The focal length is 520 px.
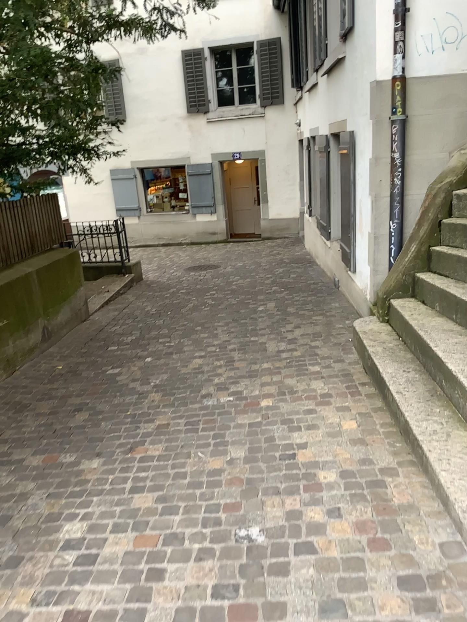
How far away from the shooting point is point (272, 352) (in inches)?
178

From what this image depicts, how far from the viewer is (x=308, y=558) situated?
2035mm

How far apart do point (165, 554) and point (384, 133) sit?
3613mm

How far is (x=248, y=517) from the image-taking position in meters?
2.33

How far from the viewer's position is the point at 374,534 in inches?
83.6

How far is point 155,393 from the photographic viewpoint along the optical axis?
3.88 metres

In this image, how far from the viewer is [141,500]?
256cm

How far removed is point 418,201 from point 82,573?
12.4 feet

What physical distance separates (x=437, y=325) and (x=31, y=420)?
2.90m

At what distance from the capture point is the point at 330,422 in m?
3.12

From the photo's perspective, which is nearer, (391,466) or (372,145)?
(391,466)

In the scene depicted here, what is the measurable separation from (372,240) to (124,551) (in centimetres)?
337

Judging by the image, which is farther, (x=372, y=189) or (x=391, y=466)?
(x=372, y=189)

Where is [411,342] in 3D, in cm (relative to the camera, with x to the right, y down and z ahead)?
(126, 27, 364)

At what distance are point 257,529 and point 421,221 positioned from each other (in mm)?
2894

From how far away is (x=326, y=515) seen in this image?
7.48ft

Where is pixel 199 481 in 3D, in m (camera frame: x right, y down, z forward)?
(-0.17, 0.91, 2.67)

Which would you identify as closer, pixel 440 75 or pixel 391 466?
pixel 391 466

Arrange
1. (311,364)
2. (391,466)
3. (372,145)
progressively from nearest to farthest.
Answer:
(391,466) → (311,364) → (372,145)

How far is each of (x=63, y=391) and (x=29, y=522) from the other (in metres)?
1.70

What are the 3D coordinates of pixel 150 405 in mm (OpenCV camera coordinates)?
(-580, 723, 3674)

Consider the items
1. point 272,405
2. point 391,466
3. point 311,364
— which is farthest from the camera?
point 311,364

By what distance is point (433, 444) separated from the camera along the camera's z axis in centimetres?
251
